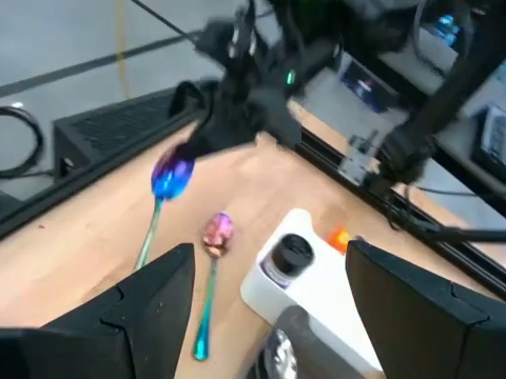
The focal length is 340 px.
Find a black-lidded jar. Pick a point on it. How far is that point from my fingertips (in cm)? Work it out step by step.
Where the fingertips would meet: pixel (268, 252), depth ≈ 11.0 cm
Black-lidded jar: pixel (289, 258), depth ≈ 37.7 cm
Ahead = object depth − fingertip depth = 37.7 − 11.0 = 26.7 cm
Right of the fingertips ≈ 4.8 cm
Down from the fingertips ≈ 5.3 cm
Straight-line distance = √(ahead² + right² + down²) = √(26.7² + 4.8² + 5.3²) = 27.6 cm
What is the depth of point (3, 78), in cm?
174.5
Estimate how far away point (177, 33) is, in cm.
277.2
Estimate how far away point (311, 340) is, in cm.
40.0
